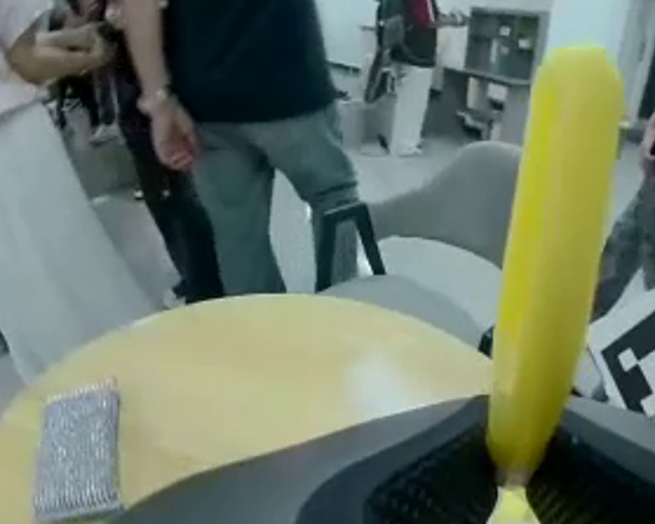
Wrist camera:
Of the two, the yellow handle at (550, 250) and pixel (534, 57), the farther is pixel (534, 57).
Pixel (456, 74) appears at a camera distance of ten feet.
Between pixel (217, 334) and pixel (529, 43), the nearer to the camera turns out to be pixel (217, 334).
